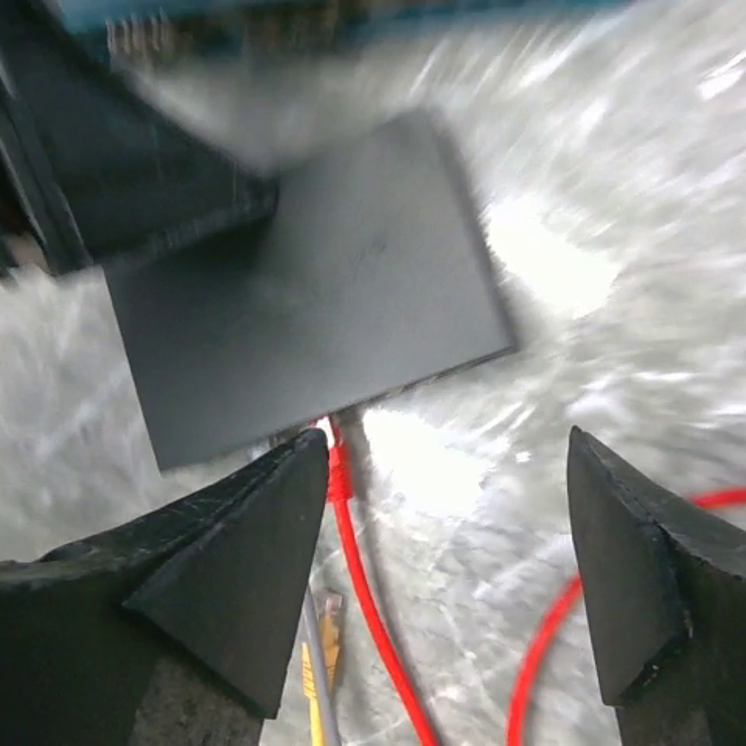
Compared with the jaws, the yellow plug at (x=331, y=606) is off to the left.
From the lens, the yellow plug at (x=331, y=606) is about 26.2cm away.
